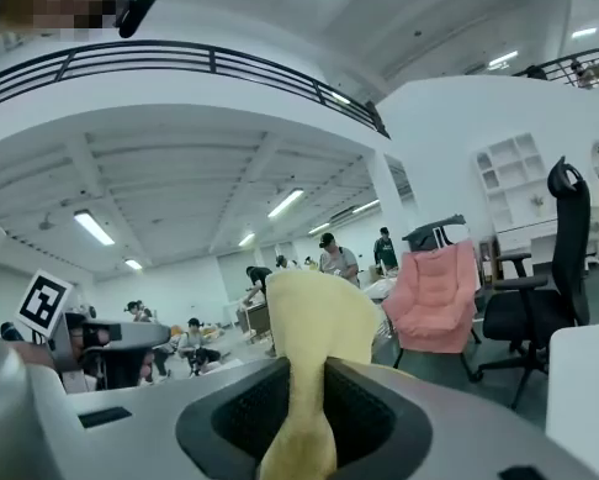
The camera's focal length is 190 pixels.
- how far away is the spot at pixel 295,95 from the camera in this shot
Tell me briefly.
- Its depth is about 178 centimeters.
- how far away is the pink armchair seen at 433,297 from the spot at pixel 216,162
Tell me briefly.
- I get 273 centimeters.
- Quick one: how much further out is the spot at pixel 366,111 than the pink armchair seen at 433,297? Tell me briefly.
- That's about 207 centimeters.
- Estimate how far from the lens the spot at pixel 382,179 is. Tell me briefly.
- 254 centimeters, roughly.
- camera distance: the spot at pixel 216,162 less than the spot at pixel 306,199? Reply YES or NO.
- YES
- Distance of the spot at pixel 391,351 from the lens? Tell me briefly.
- Looks like 145 centimeters.
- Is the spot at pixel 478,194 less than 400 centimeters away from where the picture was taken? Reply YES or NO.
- YES
